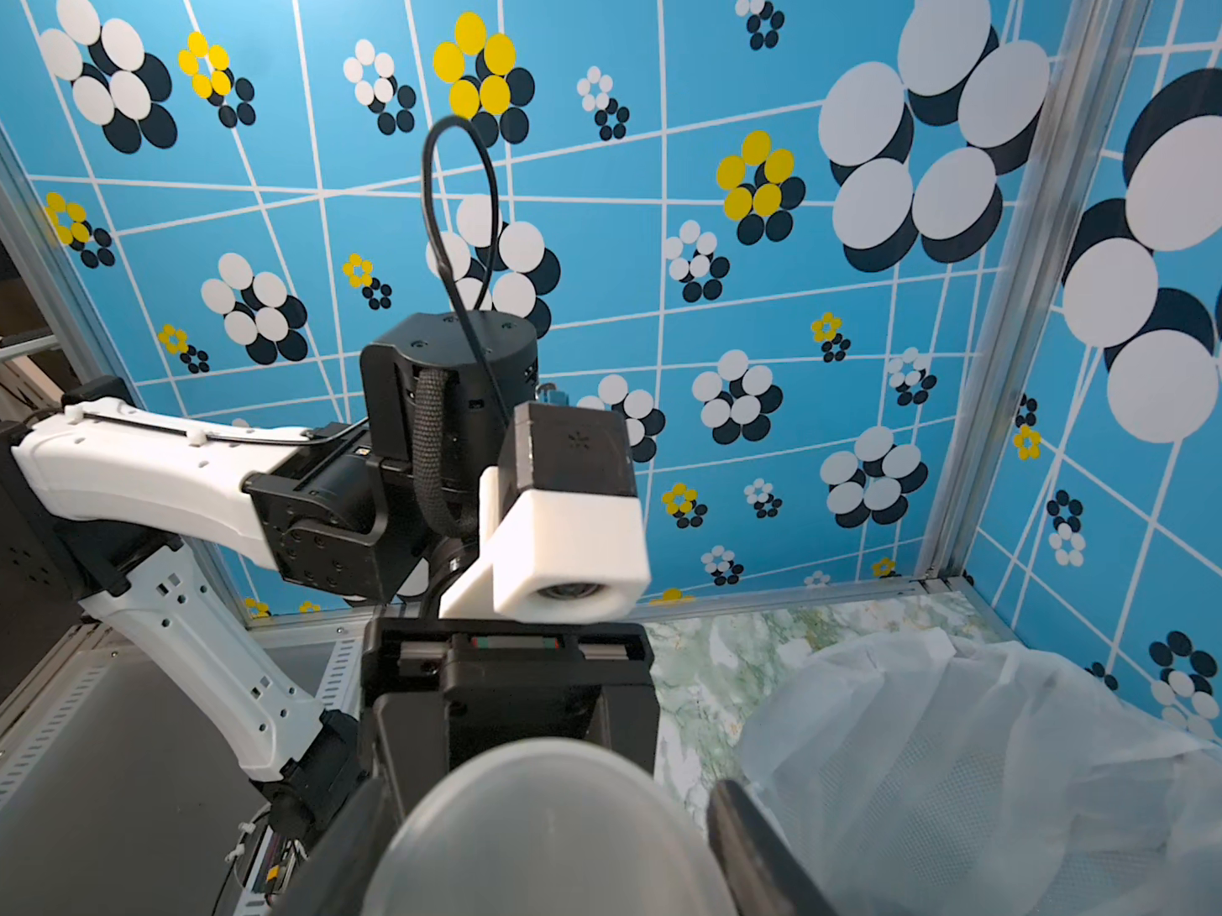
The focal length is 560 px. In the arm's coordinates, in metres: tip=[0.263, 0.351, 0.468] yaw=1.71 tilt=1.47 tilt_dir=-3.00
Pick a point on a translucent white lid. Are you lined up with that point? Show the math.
Translucent white lid: at (548, 890)
Where the gripper would land if lowered straight down: (536, 813)
Error right in the image ≈ 0.002 m
Error up in the image ≈ -0.013 m
Image right, in the arm's axes = (cos(yaw), sin(yaw)) = (cos(1.71), sin(1.71)) = (-0.139, 0.990)
Image up, in the arm's axes = (-sin(yaw), cos(yaw)) = (-0.990, -0.139)
Move = error right * image right + error up * image up = 0.002 * (-0.139, 0.990) + (-0.013) * (-0.990, -0.139) = (0.013, 0.004) m
New position = tip + move = (0.263, 0.351) + (0.013, 0.004) = (0.276, 0.355) m
Distance to move = sqrt(0.013^2 + 0.004^2) = 0.014 m
Lined up (within 0.02 m)? 0.014 < 0.02, so yes
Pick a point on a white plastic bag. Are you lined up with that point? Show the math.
White plastic bag: at (1047, 851)
Where the gripper would land if lowered straight down: (536, 813)
Error right in the image ≈ 0.283 m
Error up in the image ≈ 0.124 m (measured in the arm's xy plane; from this camera angle, the point appears below the landing spot)
Image right, in the arm's axes = (cos(yaw), sin(yaw)) = (cos(1.71), sin(1.71)) = (-0.139, 0.990)
Image up, in the arm's axes = (-sin(yaw), cos(yaw)) = (-0.990, -0.139)
Move = error right * image right + error up * image up = 0.283 * (-0.139, 0.990) + 0.124 * (-0.990, -0.139) = (-0.162, 0.263) m
New position = tip + move = (0.263, 0.351) + (-0.162, 0.263) = (0.101, 0.614) m
Distance to move = sqrt((-0.162)^2 + 0.263^2) = 0.309 m
Lined up (within 0.02 m)? 0.309 >= 0.02, so no
